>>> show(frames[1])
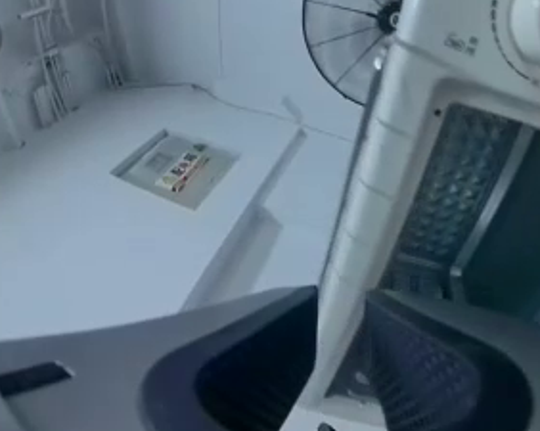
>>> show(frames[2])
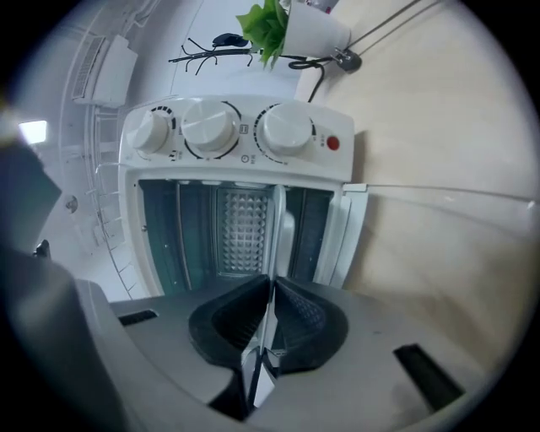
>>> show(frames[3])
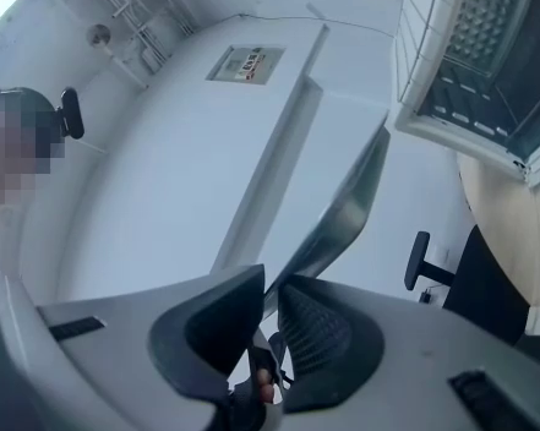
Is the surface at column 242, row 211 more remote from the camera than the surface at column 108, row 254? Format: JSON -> {"answer": false}
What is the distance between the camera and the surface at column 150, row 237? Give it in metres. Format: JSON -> {"answer_m": 1.12}
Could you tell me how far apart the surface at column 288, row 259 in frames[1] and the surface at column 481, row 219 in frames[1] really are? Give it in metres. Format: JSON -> {"answer_m": 1.07}
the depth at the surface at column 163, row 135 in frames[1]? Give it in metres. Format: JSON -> {"answer_m": 1.78}
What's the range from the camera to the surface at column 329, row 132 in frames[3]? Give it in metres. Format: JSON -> {"answer_m": 1.06}
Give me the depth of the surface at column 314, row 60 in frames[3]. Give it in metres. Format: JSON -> {"answer_m": 1.03}
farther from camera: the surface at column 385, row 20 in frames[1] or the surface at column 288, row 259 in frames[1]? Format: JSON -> {"answer": "surface at column 288, row 259 in frames[1]"}
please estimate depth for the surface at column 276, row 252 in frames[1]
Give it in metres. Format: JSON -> {"answer_m": 1.41}
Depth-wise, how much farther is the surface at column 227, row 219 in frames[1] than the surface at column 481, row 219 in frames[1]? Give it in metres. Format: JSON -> {"answer_m": 0.98}
